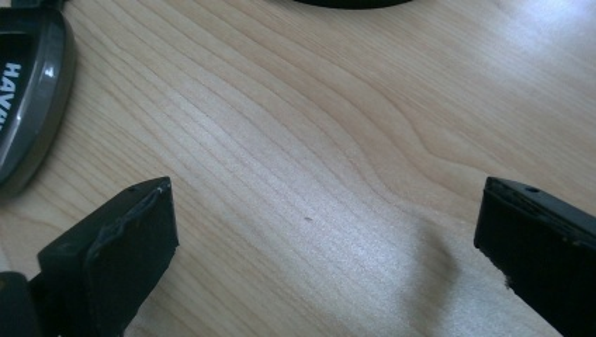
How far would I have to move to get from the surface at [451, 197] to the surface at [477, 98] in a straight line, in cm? 5.2 centimetres
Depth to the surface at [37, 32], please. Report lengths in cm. 12.4 centimetres
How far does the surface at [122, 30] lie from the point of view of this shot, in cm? 15.0 centimetres
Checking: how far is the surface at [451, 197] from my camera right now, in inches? 4.5 inches
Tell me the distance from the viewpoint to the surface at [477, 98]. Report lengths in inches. 5.4 inches
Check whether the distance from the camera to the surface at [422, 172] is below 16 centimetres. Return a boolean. true
